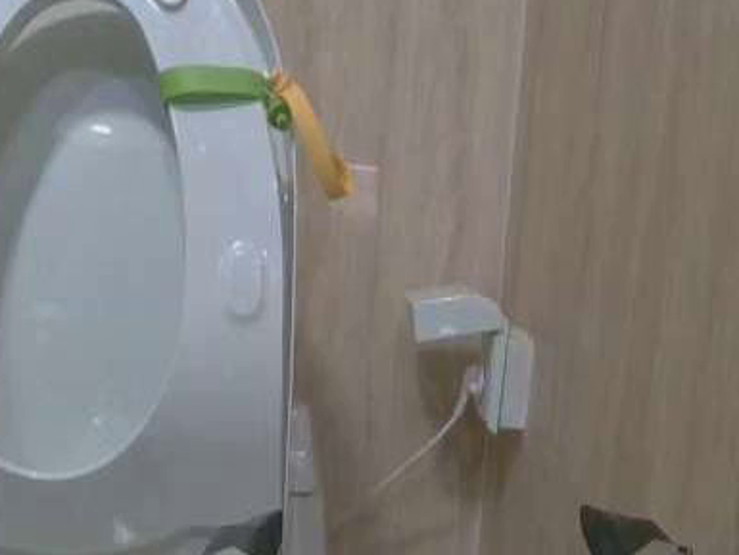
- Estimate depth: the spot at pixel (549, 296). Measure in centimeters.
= 68.8
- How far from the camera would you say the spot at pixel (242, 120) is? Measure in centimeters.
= 49.6
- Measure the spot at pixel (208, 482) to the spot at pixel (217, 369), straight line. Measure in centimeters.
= 5.9
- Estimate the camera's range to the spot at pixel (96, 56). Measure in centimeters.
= 54.9
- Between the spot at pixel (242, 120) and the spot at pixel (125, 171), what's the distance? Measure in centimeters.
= 13.0
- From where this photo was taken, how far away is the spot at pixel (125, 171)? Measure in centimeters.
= 55.8
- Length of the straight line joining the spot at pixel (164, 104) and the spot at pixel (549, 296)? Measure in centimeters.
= 42.1
